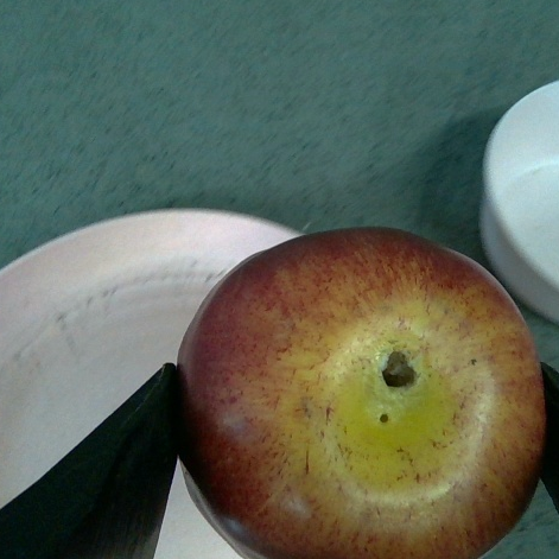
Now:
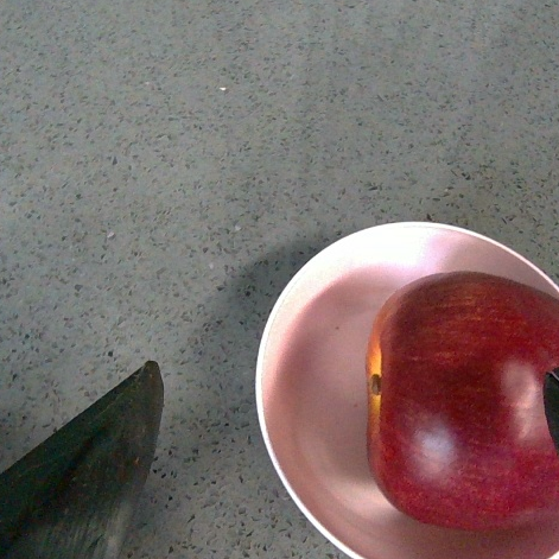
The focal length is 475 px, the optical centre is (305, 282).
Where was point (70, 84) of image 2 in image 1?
out of view
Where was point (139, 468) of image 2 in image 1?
on the gripper
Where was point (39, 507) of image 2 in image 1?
on the gripper
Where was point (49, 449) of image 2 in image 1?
on the gripper
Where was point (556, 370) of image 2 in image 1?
on the gripper
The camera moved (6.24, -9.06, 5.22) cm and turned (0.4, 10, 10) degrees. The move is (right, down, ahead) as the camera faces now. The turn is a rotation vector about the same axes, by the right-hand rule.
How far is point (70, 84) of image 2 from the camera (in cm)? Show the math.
In image 1: out of view, so can't triangulate
Depth by eye ~ 26.5 cm
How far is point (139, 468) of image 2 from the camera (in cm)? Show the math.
In image 1: it moves with the camera, so can't triangulate
Depth by eye ~ 9.0 cm
